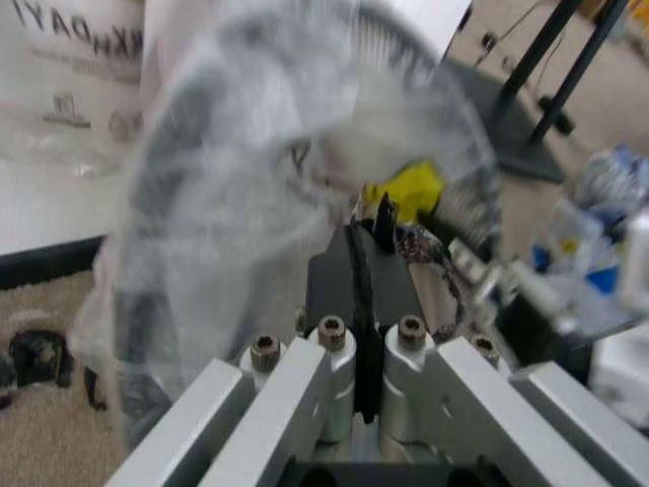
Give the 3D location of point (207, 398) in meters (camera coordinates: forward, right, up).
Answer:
(0.071, -0.025, -0.025)

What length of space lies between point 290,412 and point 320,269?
0.054m

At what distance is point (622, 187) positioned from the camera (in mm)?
1134

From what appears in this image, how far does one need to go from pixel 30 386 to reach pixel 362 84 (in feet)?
1.629

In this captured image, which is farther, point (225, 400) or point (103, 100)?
point (103, 100)

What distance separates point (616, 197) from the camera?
3.735 feet

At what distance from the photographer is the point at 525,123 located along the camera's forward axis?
1.256 meters

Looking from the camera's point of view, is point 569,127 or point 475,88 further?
point 569,127

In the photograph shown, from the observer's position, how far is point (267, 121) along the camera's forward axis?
0.506 feet

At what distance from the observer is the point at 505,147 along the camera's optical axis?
1.098 metres

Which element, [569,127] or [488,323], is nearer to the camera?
[488,323]

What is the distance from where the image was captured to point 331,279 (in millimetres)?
112

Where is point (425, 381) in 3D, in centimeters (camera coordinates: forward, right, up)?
(8.3, 2.6, -2.6)

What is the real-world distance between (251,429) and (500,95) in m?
1.503

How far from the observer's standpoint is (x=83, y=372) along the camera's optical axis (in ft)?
1.442

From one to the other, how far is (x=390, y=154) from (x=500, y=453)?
145 mm

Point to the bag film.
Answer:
(255, 152)

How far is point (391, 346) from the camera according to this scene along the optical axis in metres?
0.087
